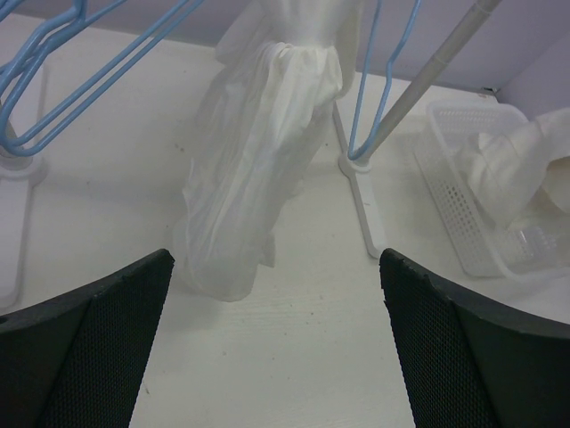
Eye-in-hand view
From the camera, how far is the spot at 243,301? I need it in millimeters. No need to be exact. Digits only.
477
What's the camera's distance to the spot at 176,149? I need it in millimeters. No need to be exact. Digits only.
548
Where along the depth axis is the spot at 364,399, counting from the camera? I need it in millimeters. No need to be exact. Digits only.
470
Which would the camera see as farther away: the spot at 300,65 or the spot at 287,269?
spot at 287,269
How far back from the lens is the spot at 434,78? I need it in millimeters. No need to be exact. Digits only.
448
Work out how far the spot at 287,269 is from the spot at 364,399. I need it in millimeters. No need to be exact. Digits only.
207
So how far away from us is the spot at 45,254 in this picture? I need it in millimeters. No need to be exact. Digits only.
427
